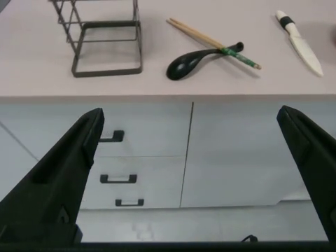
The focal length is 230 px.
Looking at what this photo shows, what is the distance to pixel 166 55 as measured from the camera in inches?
16.05

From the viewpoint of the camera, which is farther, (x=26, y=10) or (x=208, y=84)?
(x=26, y=10)

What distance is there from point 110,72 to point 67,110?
0.104 m

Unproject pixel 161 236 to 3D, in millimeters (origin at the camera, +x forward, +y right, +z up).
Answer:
(913, -27, -447)

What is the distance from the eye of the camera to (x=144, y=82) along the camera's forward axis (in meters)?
0.362

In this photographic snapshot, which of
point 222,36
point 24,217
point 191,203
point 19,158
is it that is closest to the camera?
point 24,217

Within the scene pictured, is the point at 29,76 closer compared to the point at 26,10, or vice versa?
the point at 29,76

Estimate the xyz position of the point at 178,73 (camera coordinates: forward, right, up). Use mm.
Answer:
(357, 17, 83)

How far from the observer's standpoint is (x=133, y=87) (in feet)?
1.170

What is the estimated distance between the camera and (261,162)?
56.9cm

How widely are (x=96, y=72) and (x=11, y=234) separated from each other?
336 mm

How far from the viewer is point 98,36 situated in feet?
1.458

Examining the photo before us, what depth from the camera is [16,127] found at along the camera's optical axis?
0.450m

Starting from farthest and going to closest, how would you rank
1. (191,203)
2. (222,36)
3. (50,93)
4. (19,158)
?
(191,203) > (19,158) > (222,36) > (50,93)

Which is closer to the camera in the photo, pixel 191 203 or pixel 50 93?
pixel 50 93

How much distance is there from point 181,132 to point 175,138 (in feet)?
0.095

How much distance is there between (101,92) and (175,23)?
0.228m

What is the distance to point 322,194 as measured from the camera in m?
0.087

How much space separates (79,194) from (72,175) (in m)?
0.011

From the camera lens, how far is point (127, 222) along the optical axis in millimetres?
942

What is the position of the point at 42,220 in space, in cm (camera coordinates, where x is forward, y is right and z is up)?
(6.7, -3.7, -2.8)

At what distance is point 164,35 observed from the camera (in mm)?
447

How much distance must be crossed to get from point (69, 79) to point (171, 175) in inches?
14.91
